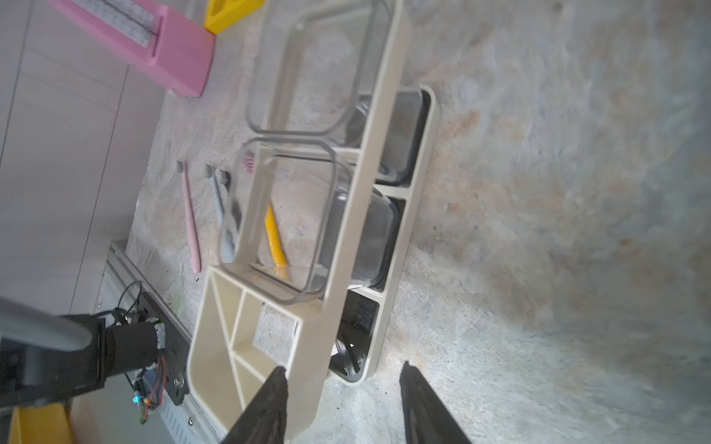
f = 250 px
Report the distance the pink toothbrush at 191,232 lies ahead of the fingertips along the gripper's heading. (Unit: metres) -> 0.280 m
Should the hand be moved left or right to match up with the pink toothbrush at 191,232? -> left
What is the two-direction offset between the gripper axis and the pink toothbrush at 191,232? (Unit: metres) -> left: 0.238 m and down: 0.079 m
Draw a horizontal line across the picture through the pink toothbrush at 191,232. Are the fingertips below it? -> yes
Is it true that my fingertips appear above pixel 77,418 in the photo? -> yes
